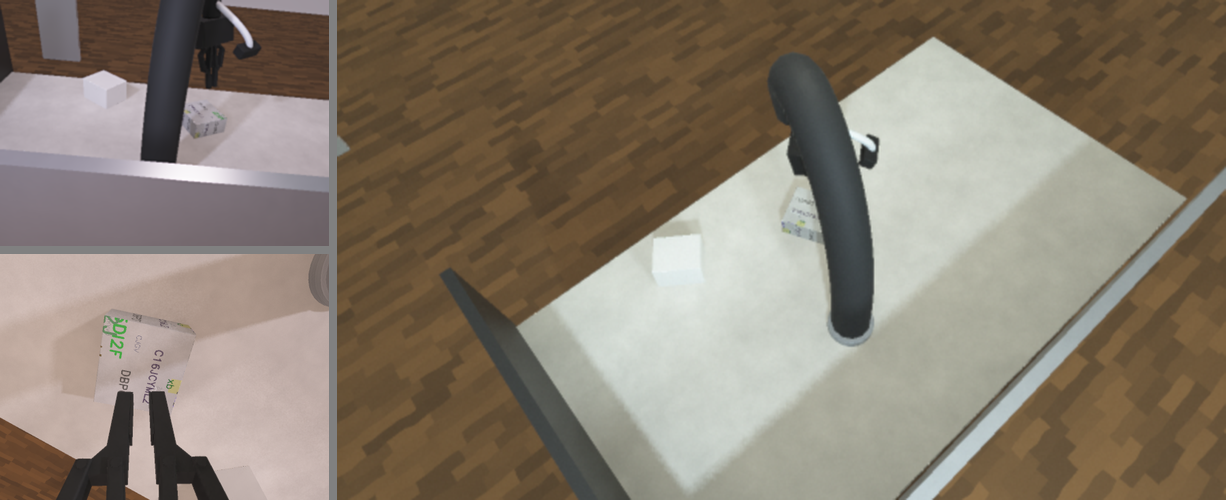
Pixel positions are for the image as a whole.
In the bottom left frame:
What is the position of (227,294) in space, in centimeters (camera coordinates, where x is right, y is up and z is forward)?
(7.2, 9.6, 23.0)

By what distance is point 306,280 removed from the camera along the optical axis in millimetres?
231

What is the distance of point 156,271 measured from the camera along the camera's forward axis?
8.33 inches

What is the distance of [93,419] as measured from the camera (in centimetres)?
29.8

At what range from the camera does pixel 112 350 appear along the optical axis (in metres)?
0.203

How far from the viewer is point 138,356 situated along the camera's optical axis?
0.684ft

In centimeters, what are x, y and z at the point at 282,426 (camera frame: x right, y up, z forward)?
(17.6, -7.3, 33.0)

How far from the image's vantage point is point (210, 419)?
314 millimetres

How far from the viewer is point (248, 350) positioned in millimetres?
265

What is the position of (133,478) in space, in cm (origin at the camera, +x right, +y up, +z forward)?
(-5.7, -17.8, 36.4)

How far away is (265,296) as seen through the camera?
0.773 feet

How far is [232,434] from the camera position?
0.331m
